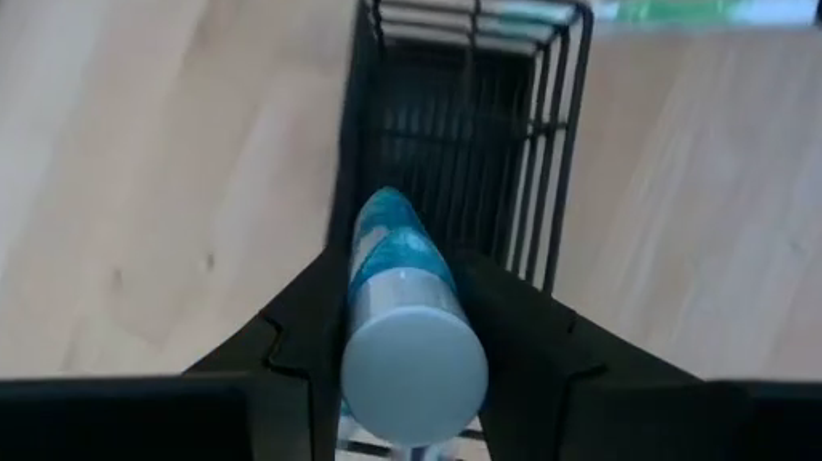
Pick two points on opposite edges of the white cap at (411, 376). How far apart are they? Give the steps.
Actual size ~ 2.0 cm
Endpoints: (342, 376), (486, 376)
Size in pixels = 486 - 342 = 144 px
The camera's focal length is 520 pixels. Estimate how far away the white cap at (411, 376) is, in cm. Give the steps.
Distance = focal length * actual size / size in pixels = 520 * 2.0 / 144 = 7.2 cm
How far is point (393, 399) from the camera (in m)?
0.073
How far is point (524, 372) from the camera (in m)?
0.071
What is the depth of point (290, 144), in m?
0.266
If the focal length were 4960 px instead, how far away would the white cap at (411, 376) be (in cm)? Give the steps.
Distance = focal length * actual size / size in pixels = 4960 * 2.0 / 144 = 68.9 cm
